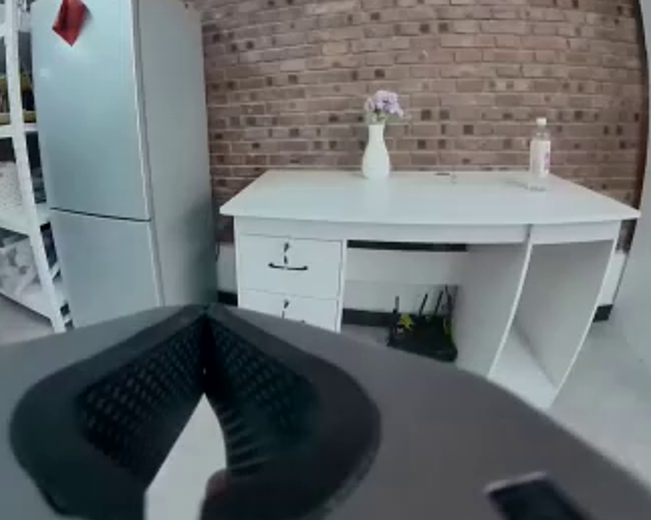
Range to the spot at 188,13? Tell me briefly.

Close to 0.862 m.

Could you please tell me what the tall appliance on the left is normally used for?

Keeping food cold

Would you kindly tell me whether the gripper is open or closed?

It looks closed at the tips

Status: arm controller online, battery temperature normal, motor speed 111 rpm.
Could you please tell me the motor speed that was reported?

The reported motor speed is 111 rpm.

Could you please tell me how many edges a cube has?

A cube has twelve edges.

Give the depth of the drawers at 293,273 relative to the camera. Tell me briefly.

Maybe 0.931 m.

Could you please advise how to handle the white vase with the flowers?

Gently, keeping it upright

